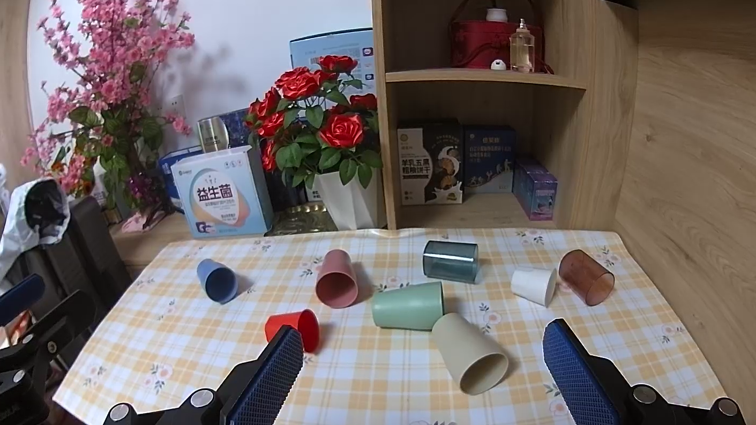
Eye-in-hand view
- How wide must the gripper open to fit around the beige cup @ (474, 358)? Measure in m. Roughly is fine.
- roughly 0.06 m
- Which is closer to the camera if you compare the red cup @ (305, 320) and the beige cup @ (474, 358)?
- That's the beige cup.
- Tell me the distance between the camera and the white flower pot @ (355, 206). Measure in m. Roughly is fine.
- 0.70 m, roughly.
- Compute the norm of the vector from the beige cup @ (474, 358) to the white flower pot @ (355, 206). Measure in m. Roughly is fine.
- About 0.45 m, straight-line.
